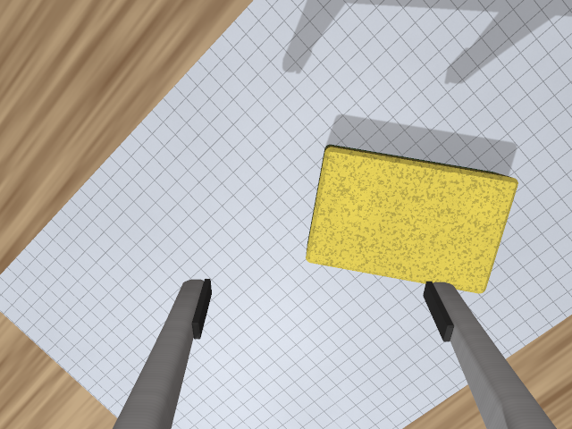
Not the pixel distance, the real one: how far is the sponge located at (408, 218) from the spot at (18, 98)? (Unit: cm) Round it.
The distance is about 22 cm.
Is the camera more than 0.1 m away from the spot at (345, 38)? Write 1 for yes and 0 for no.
1
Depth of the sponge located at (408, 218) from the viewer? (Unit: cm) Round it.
Estimated at 19 cm.
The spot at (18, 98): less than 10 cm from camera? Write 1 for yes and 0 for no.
0
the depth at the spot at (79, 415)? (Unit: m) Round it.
The spot at (79, 415) sits about 0.26 m away.
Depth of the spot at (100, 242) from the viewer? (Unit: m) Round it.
It's about 0.23 m away.
